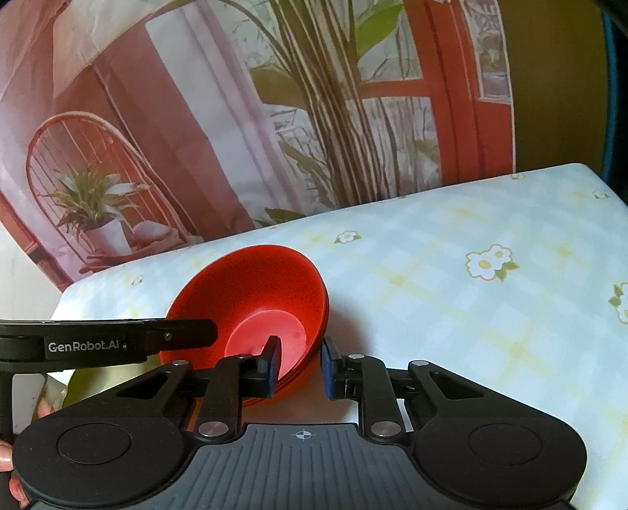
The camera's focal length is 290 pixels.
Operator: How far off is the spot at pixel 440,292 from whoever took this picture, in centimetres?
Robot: 20.3 centimetres
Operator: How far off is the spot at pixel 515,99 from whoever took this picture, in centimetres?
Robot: 22.3 centimetres
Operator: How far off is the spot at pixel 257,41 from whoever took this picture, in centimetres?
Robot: 24.3 centimetres
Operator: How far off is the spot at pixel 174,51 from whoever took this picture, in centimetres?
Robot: 25.0 centimetres
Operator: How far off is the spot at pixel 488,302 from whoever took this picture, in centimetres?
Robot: 18.0 centimetres
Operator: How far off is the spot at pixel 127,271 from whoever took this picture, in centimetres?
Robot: 42.8 centimetres
